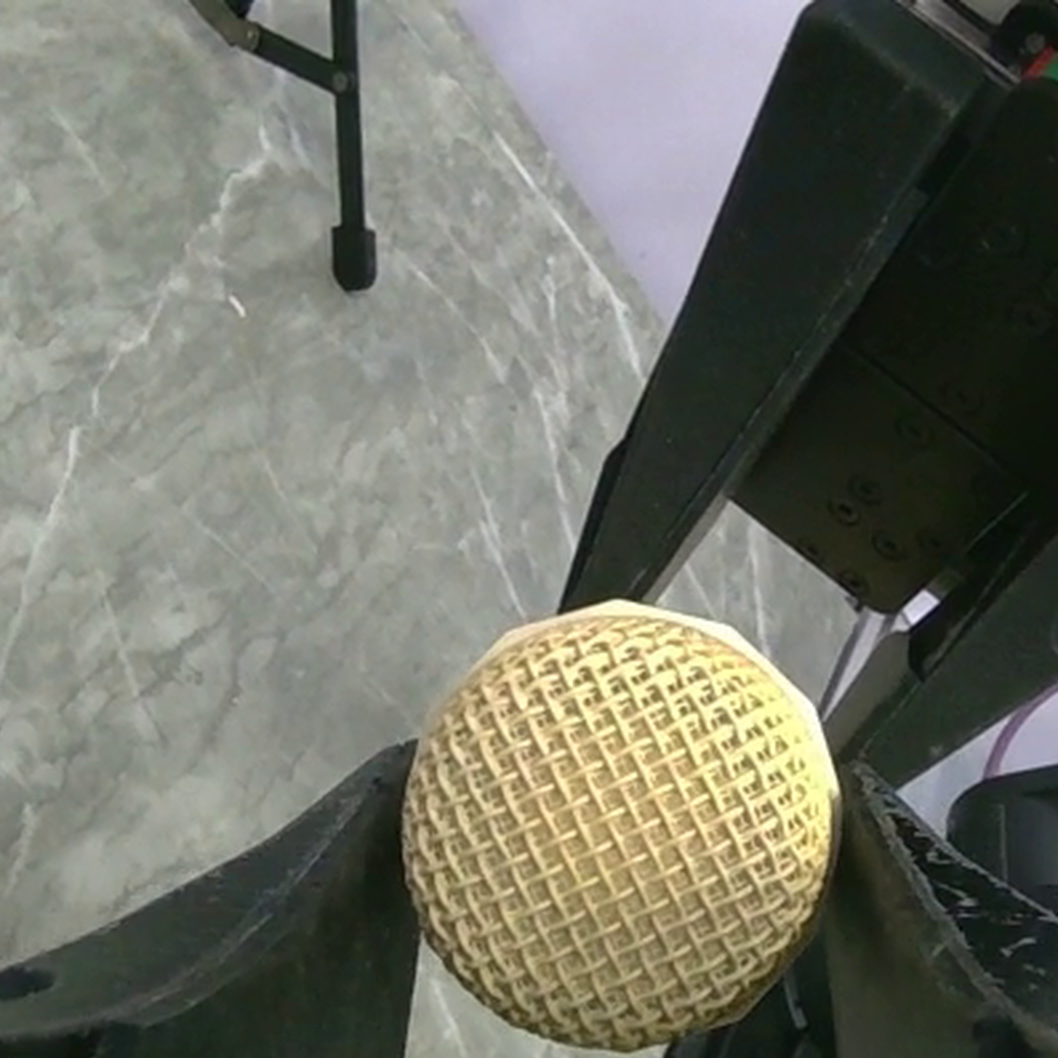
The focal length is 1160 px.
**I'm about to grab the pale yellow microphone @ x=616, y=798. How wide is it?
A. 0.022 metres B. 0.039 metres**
B

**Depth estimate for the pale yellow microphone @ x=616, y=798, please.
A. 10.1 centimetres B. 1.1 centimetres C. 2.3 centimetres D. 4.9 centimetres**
A

